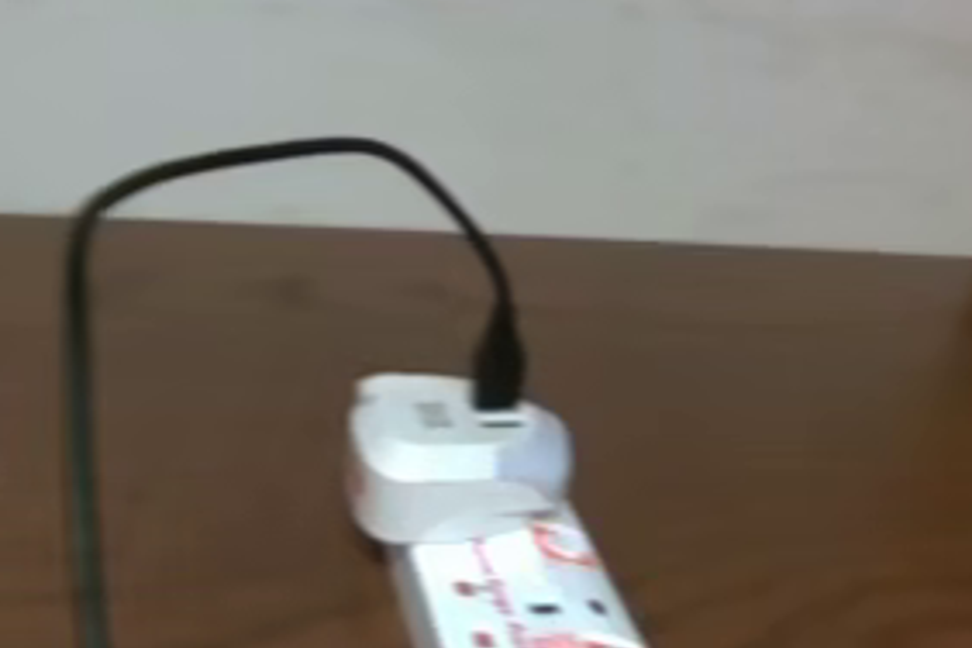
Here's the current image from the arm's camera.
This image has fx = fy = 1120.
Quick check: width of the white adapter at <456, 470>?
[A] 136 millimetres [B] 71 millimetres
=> [B]
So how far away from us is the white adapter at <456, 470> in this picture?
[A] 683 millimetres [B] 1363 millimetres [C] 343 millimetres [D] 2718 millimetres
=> [C]
